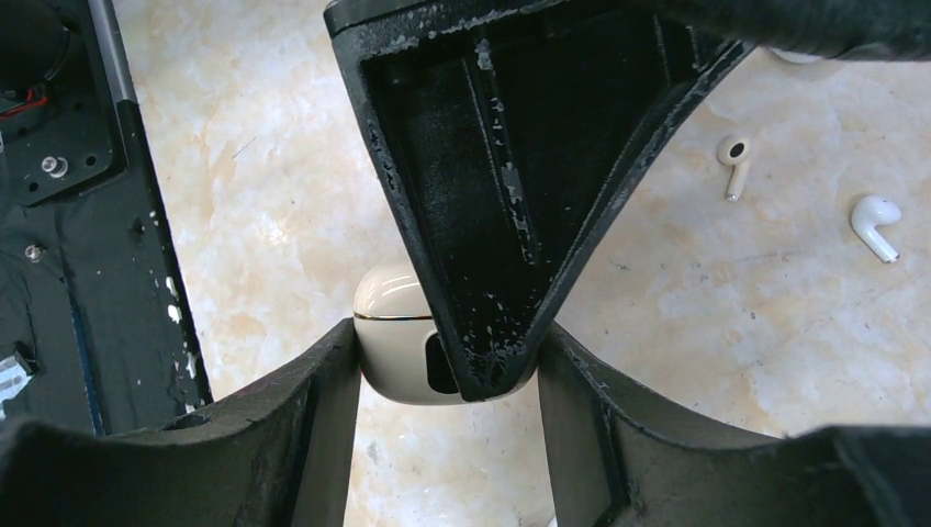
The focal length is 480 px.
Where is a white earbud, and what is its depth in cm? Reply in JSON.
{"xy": [877, 213], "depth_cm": 21.7}
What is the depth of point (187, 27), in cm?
30.7
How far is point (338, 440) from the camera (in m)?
0.110
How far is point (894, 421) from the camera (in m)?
0.211
